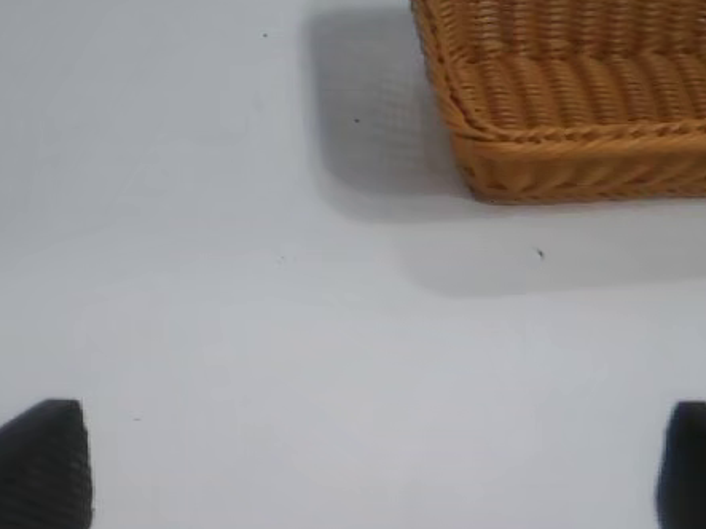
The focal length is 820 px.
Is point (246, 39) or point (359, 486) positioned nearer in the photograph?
point (359, 486)

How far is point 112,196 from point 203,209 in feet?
0.15

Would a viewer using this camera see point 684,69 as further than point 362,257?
Yes

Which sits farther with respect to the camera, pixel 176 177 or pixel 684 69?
pixel 684 69

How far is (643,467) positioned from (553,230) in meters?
0.13

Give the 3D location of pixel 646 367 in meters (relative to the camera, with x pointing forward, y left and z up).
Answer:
(0.379, -0.137, -0.048)

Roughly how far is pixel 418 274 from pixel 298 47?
184 mm

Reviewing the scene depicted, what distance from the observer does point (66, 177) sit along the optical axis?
433 mm

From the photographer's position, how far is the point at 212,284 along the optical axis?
1.302ft

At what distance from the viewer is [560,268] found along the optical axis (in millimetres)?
410

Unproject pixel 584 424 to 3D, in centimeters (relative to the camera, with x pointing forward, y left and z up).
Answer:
(36.1, -10.2, -7.1)

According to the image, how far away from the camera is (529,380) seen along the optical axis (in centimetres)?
37.2

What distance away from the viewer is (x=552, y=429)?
1.176 ft

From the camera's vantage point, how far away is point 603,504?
340mm

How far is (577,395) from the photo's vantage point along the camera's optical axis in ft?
1.21

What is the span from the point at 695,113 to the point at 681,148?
0.396ft

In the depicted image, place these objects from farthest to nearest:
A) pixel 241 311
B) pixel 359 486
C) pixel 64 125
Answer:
pixel 64 125 > pixel 241 311 > pixel 359 486

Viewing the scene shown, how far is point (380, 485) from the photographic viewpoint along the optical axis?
1.117 feet

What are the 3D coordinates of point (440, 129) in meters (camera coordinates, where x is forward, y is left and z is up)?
(0.468, -0.050, 0.077)

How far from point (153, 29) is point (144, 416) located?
10.19 inches

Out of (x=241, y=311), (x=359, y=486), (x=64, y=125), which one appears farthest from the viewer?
(x=64, y=125)

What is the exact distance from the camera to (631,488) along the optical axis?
34.5 centimetres
